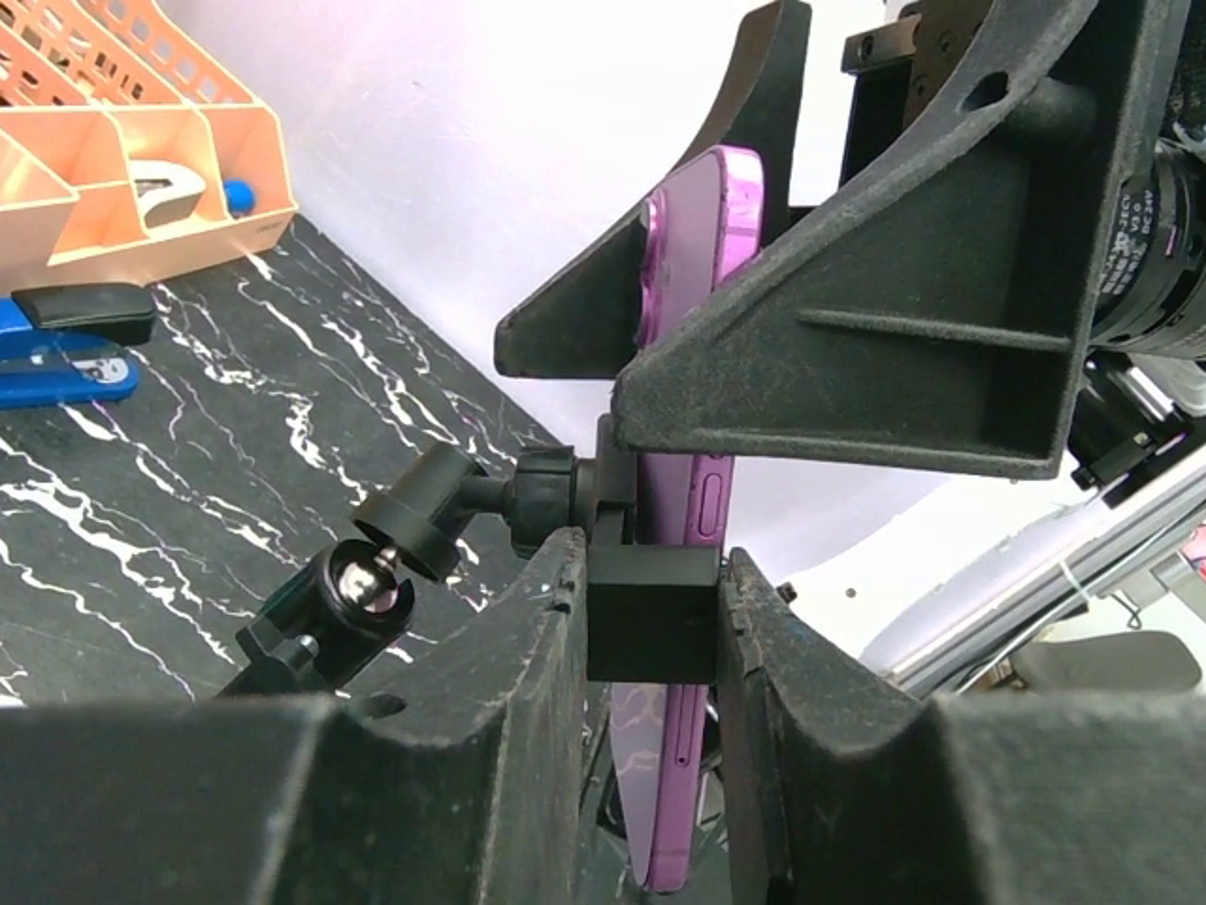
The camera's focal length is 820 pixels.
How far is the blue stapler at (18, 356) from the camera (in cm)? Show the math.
Actual size ≈ 5.6 cm
Edges: (13, 294), (22, 405)
Size in the image = √((22 - 13)² + (405 - 294)²) = 111 px
Depth = focal length · actual size / size in the image = 820 · 5.6 / 111 = 41.4 cm
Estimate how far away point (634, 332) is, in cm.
20.0
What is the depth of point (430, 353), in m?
0.726
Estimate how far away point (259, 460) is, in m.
0.499
